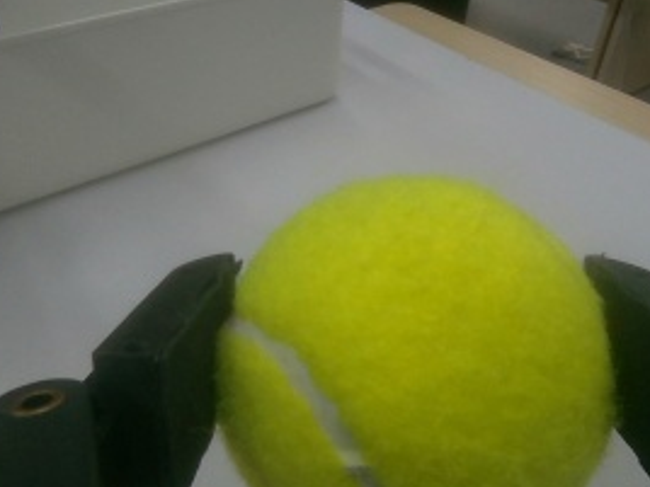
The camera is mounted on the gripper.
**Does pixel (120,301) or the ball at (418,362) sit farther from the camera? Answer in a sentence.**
Ranking pixel (120,301) and the ball at (418,362) by depth, the farther comes out as pixel (120,301).

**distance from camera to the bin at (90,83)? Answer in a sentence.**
Seen from the camera, the bin at (90,83) lies at a depth of 295 mm.

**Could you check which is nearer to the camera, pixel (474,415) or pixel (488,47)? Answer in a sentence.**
Between pixel (488,47) and pixel (474,415), the nearer to the camera turns out to be pixel (474,415).

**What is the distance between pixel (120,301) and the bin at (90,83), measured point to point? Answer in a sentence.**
Measured in 3D, the distance from pixel (120,301) to the bin at (90,83) is 123 mm.

